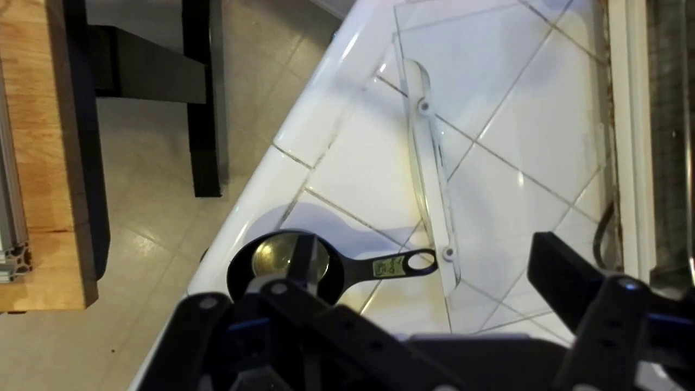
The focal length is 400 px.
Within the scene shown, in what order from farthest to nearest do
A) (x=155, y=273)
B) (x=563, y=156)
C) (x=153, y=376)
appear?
(x=155, y=273) > (x=563, y=156) > (x=153, y=376)

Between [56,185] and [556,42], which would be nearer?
[556,42]

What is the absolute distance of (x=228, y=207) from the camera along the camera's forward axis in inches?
50.32

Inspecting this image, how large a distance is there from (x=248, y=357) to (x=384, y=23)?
274mm

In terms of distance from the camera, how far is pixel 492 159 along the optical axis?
13.27 inches

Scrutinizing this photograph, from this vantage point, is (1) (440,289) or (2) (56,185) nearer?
(1) (440,289)

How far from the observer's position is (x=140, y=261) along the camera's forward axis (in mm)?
1292

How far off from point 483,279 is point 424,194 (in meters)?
0.11

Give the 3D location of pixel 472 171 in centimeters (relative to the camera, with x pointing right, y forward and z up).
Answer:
(10.3, 33.8, 2.3)

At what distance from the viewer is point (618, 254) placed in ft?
1.20

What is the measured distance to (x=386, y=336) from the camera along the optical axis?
88 mm

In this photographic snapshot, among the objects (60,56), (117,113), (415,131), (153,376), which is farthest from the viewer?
(117,113)

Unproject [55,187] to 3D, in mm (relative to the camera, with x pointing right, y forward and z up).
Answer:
(-327, 442, 13)

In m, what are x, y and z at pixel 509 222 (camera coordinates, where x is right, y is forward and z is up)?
(0.140, 0.351, -0.021)

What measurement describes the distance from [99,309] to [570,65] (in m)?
1.49

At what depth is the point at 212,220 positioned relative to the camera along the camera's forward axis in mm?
1284

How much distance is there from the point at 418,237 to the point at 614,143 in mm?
182

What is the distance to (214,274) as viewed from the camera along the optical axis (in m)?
0.35

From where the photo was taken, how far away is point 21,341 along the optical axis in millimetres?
1320

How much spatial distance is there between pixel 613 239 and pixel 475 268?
0.427 feet

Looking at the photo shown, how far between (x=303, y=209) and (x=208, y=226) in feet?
3.41

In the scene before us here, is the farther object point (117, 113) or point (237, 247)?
point (117, 113)

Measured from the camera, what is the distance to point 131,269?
1296 mm
